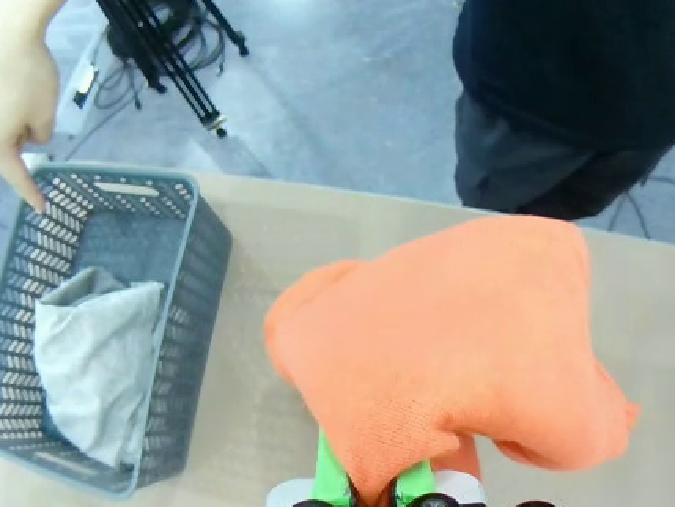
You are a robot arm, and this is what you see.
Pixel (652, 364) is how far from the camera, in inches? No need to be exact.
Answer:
Maybe 20 in.
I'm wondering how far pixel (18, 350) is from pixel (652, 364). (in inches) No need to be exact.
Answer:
It's about 27 in.
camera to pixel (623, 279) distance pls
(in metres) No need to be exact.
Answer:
About 0.55 m from the camera.
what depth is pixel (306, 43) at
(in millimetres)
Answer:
Close to 1754 mm.
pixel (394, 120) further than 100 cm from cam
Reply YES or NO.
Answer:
YES
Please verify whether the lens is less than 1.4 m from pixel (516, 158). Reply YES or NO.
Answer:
YES
